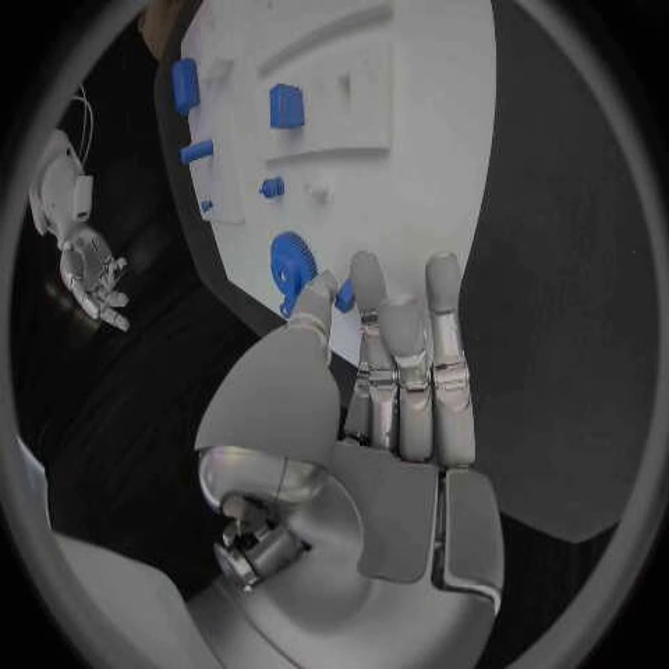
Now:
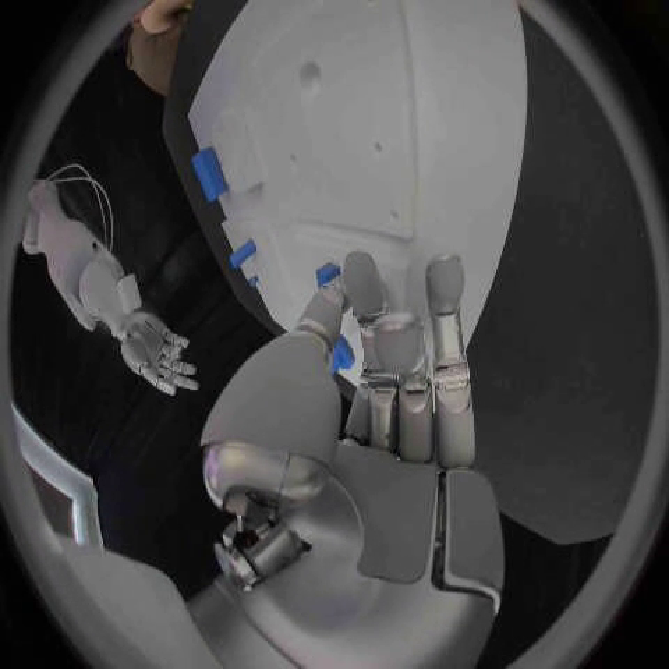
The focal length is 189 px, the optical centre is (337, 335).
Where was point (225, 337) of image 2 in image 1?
[186, 330]
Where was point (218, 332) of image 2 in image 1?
[179, 324]
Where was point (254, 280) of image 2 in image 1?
[207, 206]
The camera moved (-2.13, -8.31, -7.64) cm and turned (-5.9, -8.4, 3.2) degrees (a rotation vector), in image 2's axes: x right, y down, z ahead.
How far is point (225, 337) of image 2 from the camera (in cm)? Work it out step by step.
Same point in image 1: (186, 330)
Lens distortion: too large to triangulate
Depth ≈ 101.7 cm
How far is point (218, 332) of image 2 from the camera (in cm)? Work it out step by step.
Same point in image 1: (179, 324)
Lens distortion: too large to triangulate
Depth ≈ 105.3 cm
